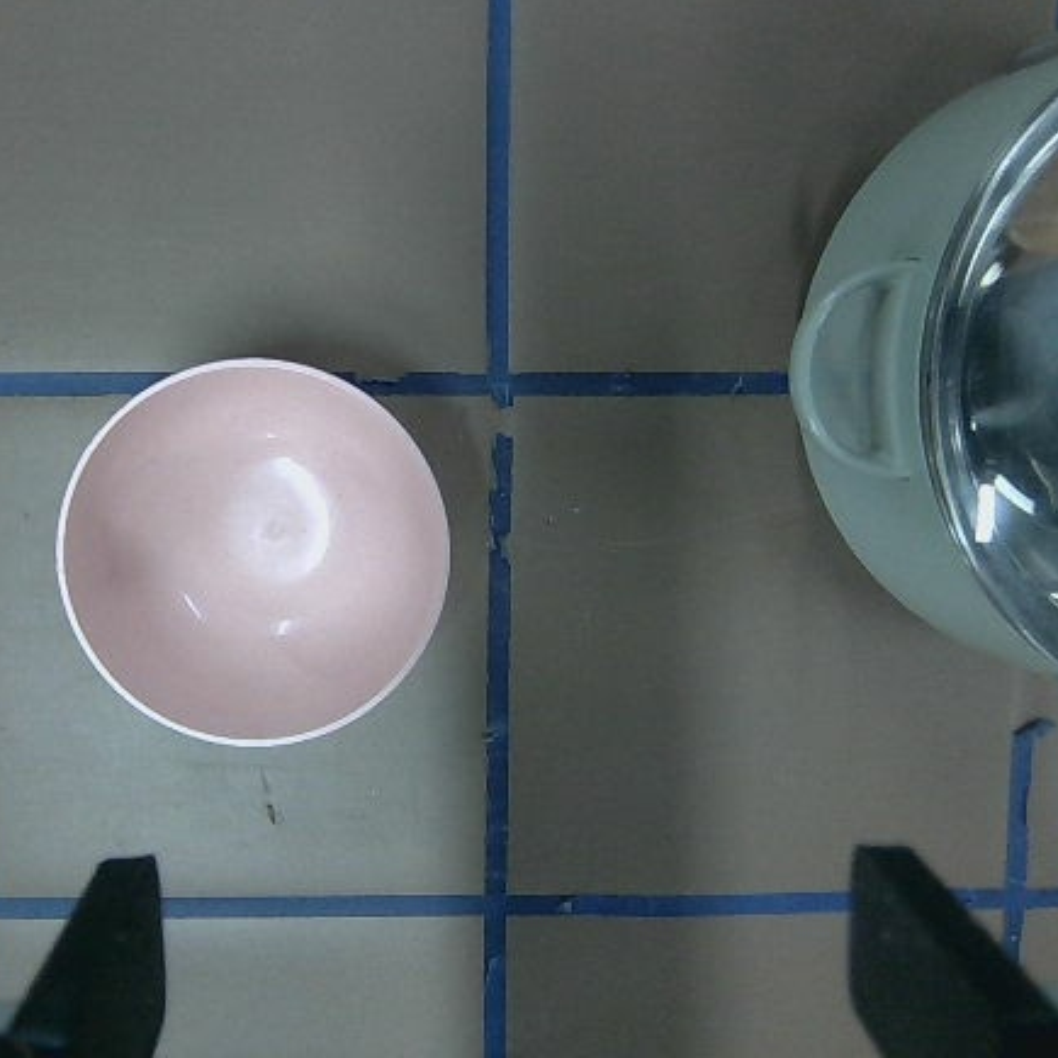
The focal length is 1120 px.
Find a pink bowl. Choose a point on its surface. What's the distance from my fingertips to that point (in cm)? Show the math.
Where the fingertips would meet: at (497, 881), depth ≈ 16.0 cm
Pink bowl: at (254, 521), depth ≈ 48.7 cm
Forward = object depth - fingertip depth = 48.7 - 16.0 = 32.7 cm
Right of the fingertips ≈ -8.1 cm
Down from the fingertips ≈ -3.7 cm
Straight-line distance = sqrt(forward^2 + right^2 + down^2) = sqrt(32.7^2 + (-8.1)^2 + (-3.7)^2) = 33.9 cm
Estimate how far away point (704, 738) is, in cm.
50.6
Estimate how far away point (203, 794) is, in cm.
50.6
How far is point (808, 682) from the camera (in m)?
0.50
